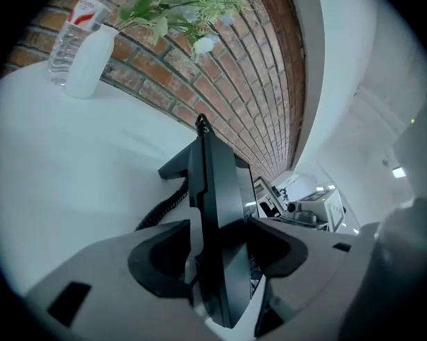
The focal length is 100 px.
Prompt: Depth estimate for the surface at (157, 158), please.
Response: The surface at (157, 158) sits about 179 mm away.

Prompt: How far off is the surface at (244, 142) from whoever took this picture?
Response: Roughly 671 mm.

Prompt: Does the surface at (165, 146) appear closer to the camera than the surface at (127, 172) in this picture?
Response: no

Prompt: Which is closer to where the photo was taken from, the surface at (309, 136) or the surface at (303, 185)?
Response: It looks like the surface at (309, 136) is nearer.

Prompt: Is the separation between the surface at (250, 94) and the camera under 800 mm?
Response: yes

Prompt: How far from the surface at (244, 142) is the surface at (165, 146)?
Response: Around 566 mm.

